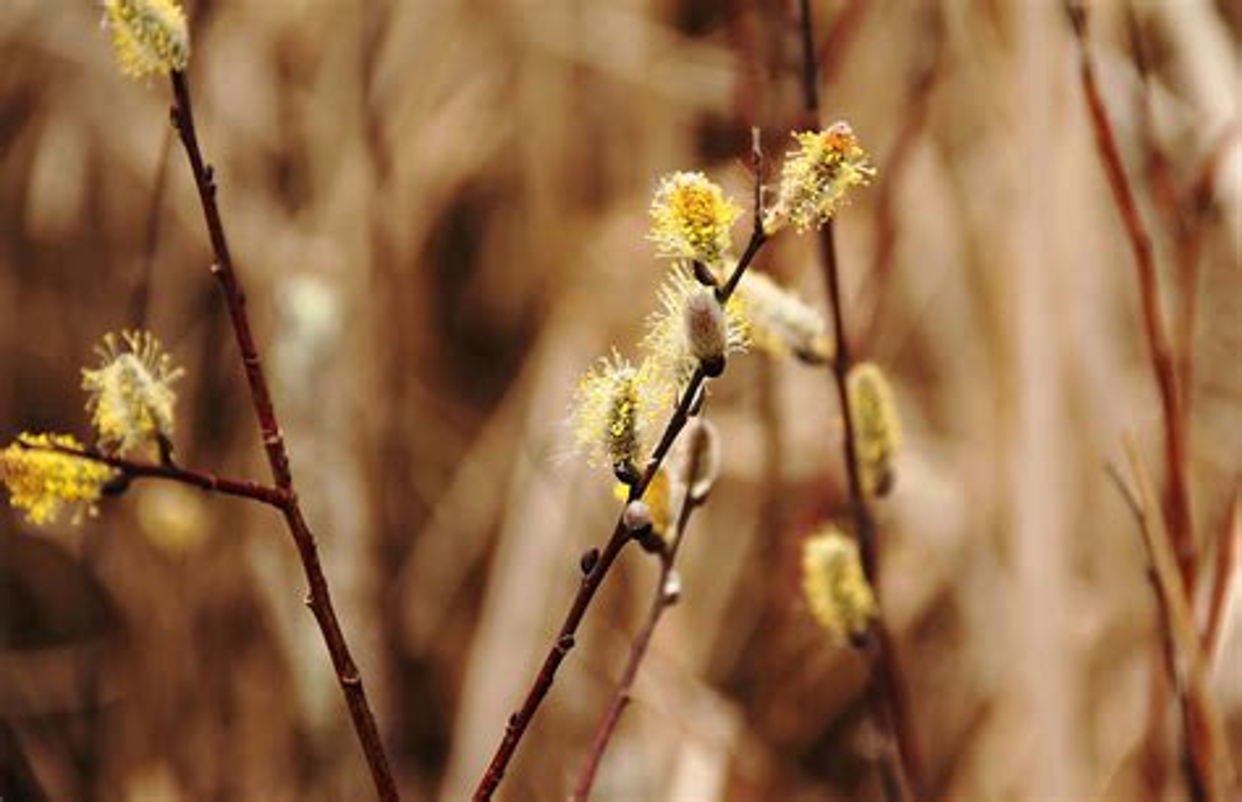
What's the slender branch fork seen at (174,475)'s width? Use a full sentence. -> Width-wise, the slender branch fork seen at (174,475) comes in at 3 millimeters.
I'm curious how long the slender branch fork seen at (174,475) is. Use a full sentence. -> At full length, the slender branch fork seen at (174,475) measures close to 57 millimeters.
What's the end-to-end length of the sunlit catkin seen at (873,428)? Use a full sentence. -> The estimate for the length of the sunlit catkin seen at (873,428) is 34 millimeters.
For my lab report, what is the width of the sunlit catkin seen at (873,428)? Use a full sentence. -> The breadth of the sunlit catkin seen at (873,428) is about 12 millimeters.
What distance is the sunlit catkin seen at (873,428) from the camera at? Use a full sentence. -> As far as I can tell, the sunlit catkin seen at (873,428) is 585 millimeters from the camera.
